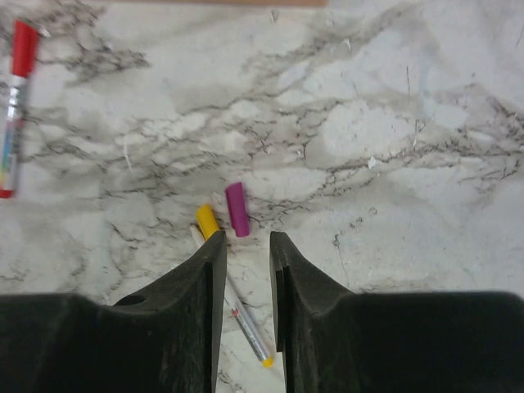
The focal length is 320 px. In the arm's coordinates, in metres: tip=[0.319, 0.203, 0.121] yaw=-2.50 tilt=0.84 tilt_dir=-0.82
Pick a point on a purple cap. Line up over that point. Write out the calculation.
Purple cap: at (235, 198)
Spot straight below the gripper: (268, 215)
Gap right in the picture ≈ -0.024 m
Gap up in the picture ≈ 0.014 m
Picture right, in the arm's axes = (cos(yaw), sin(yaw)) = (cos(-2.50), sin(-2.50)) = (-0.801, -0.598)
Picture up, in the arm's axes = (-sin(yaw), cos(yaw)) = (0.598, -0.801)
Move = gap right * picture right + gap up * picture up = -0.024 * (-0.801, -0.598) + 0.014 * (0.598, -0.801) = (0.028, 0.003) m
New position = tip + move = (0.319, 0.203) + (0.028, 0.003) = (0.347, 0.206) m
Distance to move = sqrt(0.028^2 + 0.003^2) = 0.028 m
Lined up before the move (within 0.02 m)? 0.028 >= 0.02, so no
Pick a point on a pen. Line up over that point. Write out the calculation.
Pen: at (26, 36)
Spot straight below the gripper: (268, 215)
Gap right in the picture ≈ -0.188 m
Gap up in the picture ≈ 0.142 m
Picture right, in the arm's axes = (cos(yaw), sin(yaw)) = (cos(-2.50), sin(-2.50)) = (-0.801, -0.598)
Picture up, in the arm's axes = (-sin(yaw), cos(yaw)) = (0.598, -0.801)
Move = gap right * picture right + gap up * picture up = -0.188 * (-0.801, -0.598) + 0.142 * (0.598, -0.801) = (0.236, -0.001) m
New position = tip + move = (0.319, 0.203) + (0.236, -0.001) = (0.555, 0.202) m
Distance to move = sqrt(0.236^2 + (-0.001)^2) = 0.236 m
Lined up before the move (within 0.02 m)? 0.236 >= 0.02, so no
